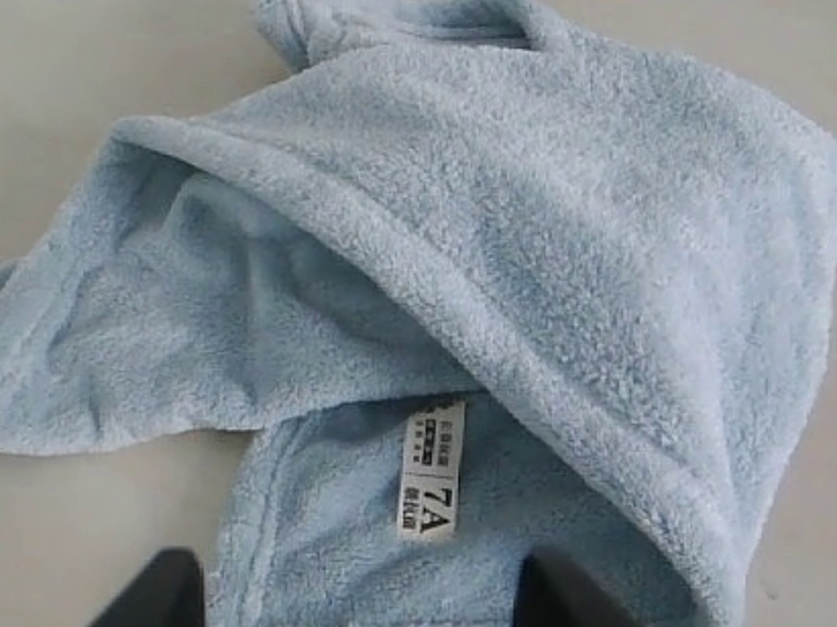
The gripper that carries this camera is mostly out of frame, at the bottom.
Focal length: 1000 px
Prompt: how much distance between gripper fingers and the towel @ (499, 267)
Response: about 233 millimetres

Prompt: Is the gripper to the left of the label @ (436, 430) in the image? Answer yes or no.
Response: yes

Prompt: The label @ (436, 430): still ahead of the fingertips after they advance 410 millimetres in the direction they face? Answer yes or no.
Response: no

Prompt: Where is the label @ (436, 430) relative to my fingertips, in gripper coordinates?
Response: right: 28 millimetres, down: 81 millimetres, forward: 229 millimetres

